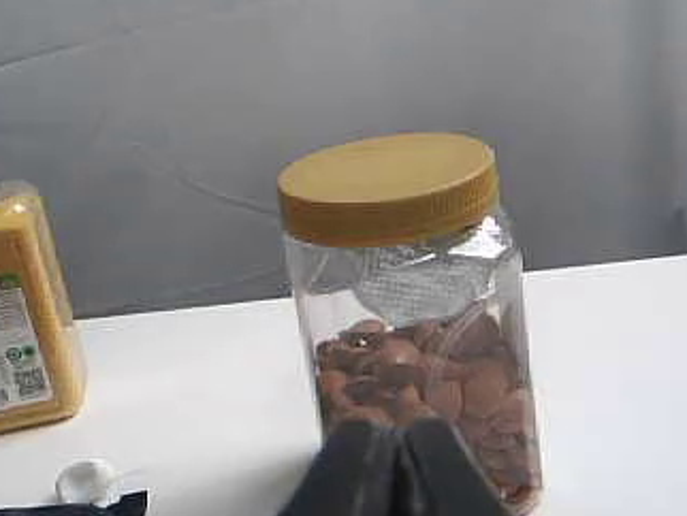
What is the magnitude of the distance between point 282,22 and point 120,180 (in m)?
0.211

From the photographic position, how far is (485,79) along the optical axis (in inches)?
36.13

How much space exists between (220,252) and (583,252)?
33.9cm

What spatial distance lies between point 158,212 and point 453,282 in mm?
601

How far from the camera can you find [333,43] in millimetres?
916

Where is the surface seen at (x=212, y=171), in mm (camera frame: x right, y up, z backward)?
(-120, 79, -966)

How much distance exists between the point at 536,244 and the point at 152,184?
35.9 cm

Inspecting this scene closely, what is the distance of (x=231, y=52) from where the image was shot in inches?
36.42

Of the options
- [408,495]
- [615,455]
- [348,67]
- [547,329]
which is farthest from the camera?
[348,67]

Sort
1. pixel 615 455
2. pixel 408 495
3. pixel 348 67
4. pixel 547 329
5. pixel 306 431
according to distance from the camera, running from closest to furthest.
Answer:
pixel 408 495
pixel 615 455
pixel 306 431
pixel 547 329
pixel 348 67

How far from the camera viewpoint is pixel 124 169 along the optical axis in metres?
0.970

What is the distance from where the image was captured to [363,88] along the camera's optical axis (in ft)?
3.047

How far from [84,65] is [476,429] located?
2.016 feet

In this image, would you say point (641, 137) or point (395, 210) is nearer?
point (395, 210)

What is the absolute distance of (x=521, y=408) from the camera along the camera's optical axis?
457mm

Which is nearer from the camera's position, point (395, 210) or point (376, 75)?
point (395, 210)

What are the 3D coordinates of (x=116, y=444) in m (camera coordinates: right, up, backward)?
(-0.125, -0.103, -0.584)

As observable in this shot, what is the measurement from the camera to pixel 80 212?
0.986 m

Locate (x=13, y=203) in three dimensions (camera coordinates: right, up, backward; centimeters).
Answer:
(-18.0, 3.0, -58.5)

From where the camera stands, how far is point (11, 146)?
96.6 centimetres

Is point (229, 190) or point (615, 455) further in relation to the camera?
point (229, 190)

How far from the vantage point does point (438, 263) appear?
0.421m

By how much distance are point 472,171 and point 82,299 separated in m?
0.669
